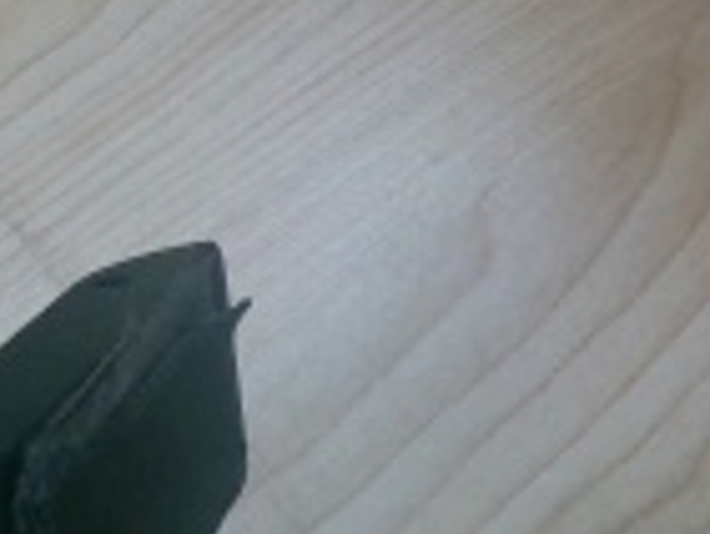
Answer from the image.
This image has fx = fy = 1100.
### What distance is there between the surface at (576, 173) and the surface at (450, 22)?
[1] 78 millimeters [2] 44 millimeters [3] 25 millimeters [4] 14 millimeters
2

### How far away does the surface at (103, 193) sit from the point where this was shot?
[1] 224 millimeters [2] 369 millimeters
1

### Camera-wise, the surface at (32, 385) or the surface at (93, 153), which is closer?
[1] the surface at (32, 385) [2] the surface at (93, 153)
1

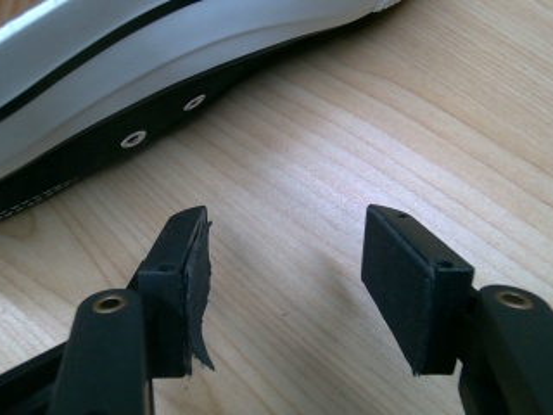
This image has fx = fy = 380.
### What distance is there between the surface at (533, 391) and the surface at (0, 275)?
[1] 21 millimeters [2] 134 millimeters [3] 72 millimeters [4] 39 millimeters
2

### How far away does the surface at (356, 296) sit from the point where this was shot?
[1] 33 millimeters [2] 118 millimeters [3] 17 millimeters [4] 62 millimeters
2

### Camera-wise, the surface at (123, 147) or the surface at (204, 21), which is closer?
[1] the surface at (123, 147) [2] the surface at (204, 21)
2

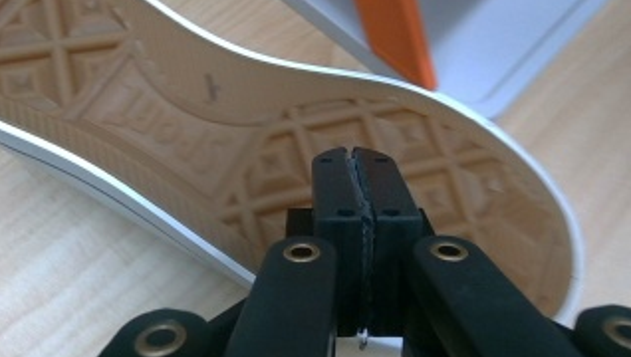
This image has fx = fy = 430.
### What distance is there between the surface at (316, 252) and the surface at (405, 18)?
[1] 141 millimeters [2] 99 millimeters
1

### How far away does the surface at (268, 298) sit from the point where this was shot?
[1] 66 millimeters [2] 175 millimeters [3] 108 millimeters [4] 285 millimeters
1

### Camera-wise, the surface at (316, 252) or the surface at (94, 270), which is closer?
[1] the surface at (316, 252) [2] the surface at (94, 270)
1

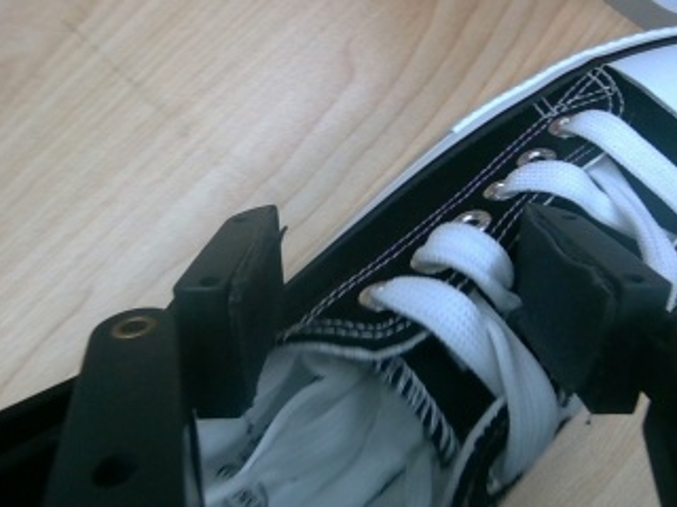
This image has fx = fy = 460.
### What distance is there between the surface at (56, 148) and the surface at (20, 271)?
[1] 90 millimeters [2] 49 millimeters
2

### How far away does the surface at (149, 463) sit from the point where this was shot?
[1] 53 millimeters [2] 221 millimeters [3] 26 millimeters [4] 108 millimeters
1

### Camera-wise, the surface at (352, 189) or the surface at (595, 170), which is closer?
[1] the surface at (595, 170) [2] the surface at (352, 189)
1

